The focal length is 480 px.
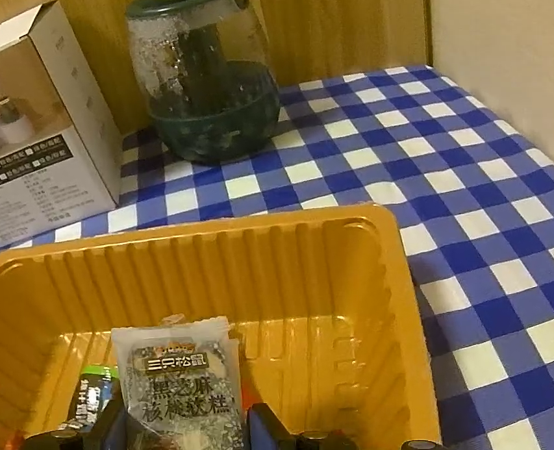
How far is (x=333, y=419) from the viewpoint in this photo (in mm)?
248

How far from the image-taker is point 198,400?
0.428ft

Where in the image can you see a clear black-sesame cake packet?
[182,420]

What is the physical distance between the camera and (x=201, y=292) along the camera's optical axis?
29.9 cm

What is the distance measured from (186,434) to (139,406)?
0.016m

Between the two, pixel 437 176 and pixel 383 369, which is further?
pixel 437 176

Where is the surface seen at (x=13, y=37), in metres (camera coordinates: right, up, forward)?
(-0.194, 0.154, 0.317)

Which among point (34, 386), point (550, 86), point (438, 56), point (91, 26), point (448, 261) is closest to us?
point (34, 386)

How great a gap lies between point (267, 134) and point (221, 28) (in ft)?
0.373

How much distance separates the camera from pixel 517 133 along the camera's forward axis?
431 millimetres

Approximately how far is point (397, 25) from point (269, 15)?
0.156m

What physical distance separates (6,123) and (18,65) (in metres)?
0.053

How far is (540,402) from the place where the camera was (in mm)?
234

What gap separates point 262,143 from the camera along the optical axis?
1.497 feet

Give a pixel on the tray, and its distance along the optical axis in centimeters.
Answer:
[190,230], 28.7 centimeters

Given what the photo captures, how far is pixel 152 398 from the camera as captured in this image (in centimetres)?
12.9

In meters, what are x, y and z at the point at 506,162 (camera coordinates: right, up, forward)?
(0.208, 0.061, 0.401)

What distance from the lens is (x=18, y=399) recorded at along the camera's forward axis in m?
0.270

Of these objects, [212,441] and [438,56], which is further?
[438,56]
